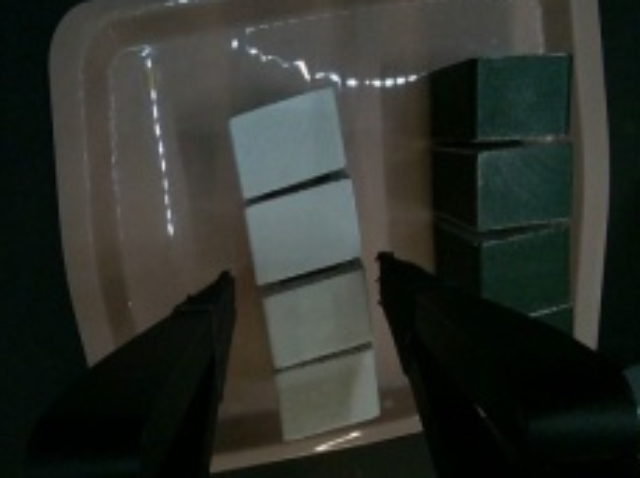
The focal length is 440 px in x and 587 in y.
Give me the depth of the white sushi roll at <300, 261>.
14.1cm.
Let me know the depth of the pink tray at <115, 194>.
17.1cm.
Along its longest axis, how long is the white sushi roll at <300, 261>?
3.3cm.
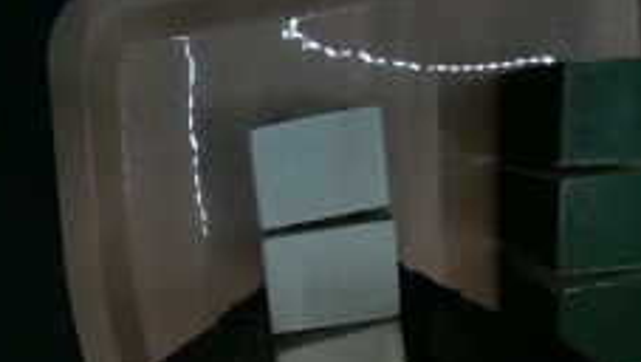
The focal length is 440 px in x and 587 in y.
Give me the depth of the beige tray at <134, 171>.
14.8cm.
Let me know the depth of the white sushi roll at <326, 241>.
11.4cm.
